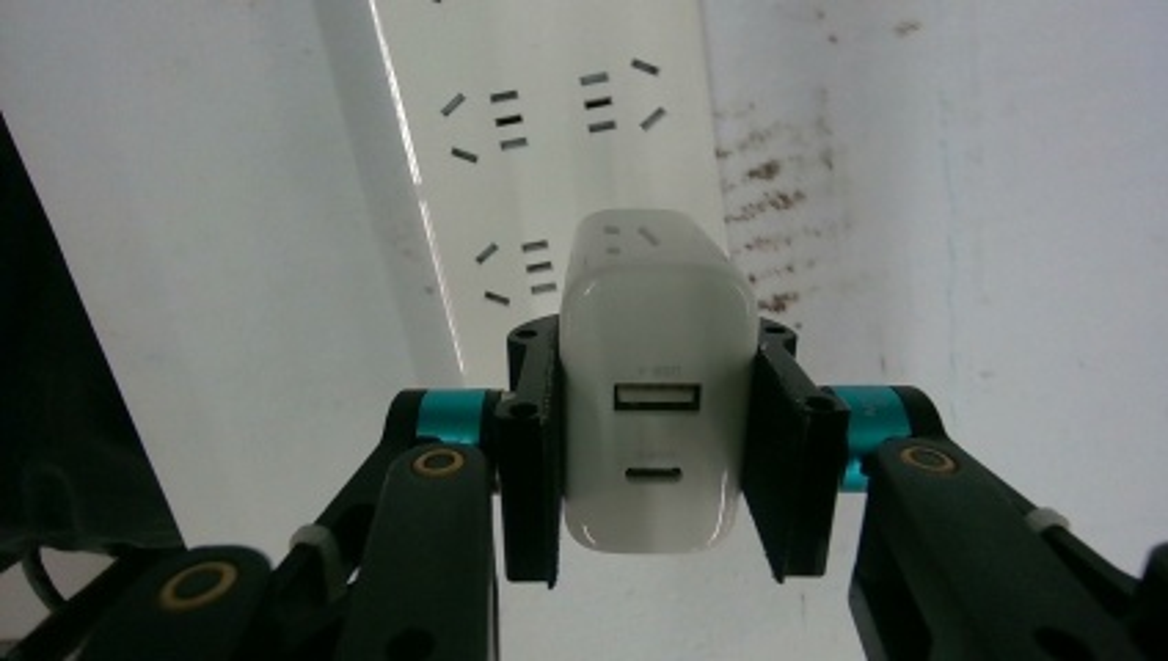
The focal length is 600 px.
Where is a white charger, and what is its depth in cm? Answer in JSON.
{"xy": [657, 378], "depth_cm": 9.4}
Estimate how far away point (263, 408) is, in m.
0.22
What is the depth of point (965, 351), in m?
0.22
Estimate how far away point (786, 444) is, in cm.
8.5
